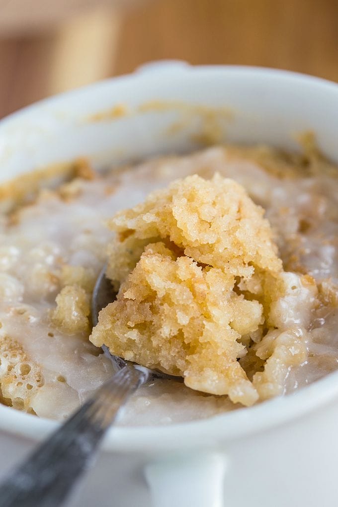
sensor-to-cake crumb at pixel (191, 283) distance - 19.1 cm.
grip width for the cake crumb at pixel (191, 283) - 4.3 cm.
